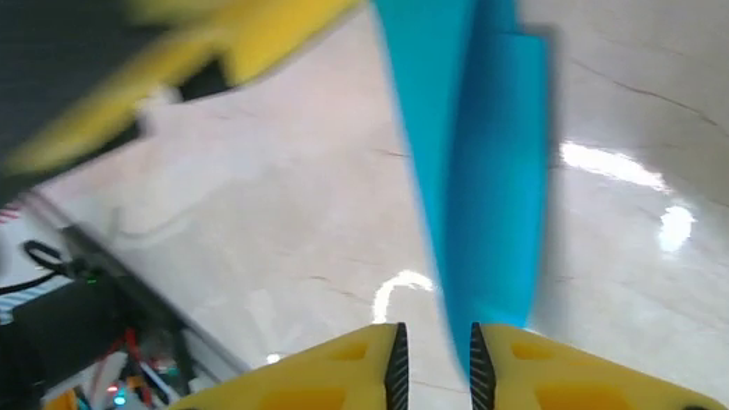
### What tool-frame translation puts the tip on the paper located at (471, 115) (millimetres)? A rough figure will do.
right 8 mm, up 20 mm and forward 54 mm

